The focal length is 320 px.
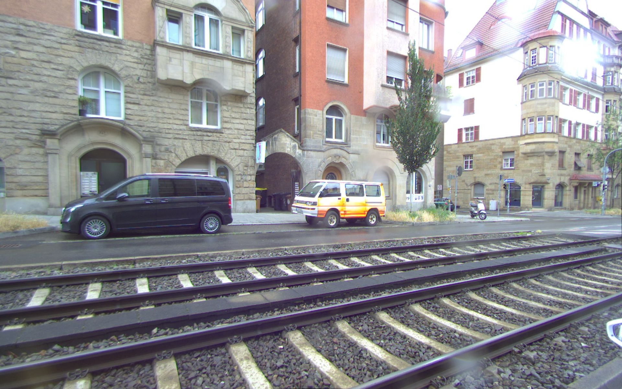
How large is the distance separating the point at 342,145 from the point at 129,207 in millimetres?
12522

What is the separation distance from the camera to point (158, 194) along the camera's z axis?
31.9ft

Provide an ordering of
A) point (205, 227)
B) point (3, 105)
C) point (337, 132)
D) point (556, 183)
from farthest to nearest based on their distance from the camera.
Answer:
point (556, 183)
point (337, 132)
point (3, 105)
point (205, 227)

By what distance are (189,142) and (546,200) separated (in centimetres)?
3470

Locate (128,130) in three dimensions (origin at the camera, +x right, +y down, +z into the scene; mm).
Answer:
(-7759, -2654, 13363)

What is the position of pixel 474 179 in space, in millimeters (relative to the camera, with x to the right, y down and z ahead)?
(19068, -1997, 37656)

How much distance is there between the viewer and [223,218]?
10874 millimetres

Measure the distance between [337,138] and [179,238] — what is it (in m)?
12.3

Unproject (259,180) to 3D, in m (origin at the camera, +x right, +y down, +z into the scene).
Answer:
(-4.02, -1.19, 23.71)

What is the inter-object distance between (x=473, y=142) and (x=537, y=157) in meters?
7.12

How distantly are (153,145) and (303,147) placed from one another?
7.54 meters

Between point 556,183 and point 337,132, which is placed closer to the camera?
point 337,132

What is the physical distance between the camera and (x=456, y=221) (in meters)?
16.8

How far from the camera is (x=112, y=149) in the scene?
13632 mm

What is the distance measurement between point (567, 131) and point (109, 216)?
4239 cm

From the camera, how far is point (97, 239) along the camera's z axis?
8.95m

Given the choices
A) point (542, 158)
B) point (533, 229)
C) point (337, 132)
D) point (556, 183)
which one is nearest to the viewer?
point (533, 229)

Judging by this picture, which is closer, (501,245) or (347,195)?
(501,245)

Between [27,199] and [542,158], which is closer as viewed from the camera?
[27,199]

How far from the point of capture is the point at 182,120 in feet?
47.4

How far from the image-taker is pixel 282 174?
20.3 metres

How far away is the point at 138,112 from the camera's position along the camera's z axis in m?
13.6

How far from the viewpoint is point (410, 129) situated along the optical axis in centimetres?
1709
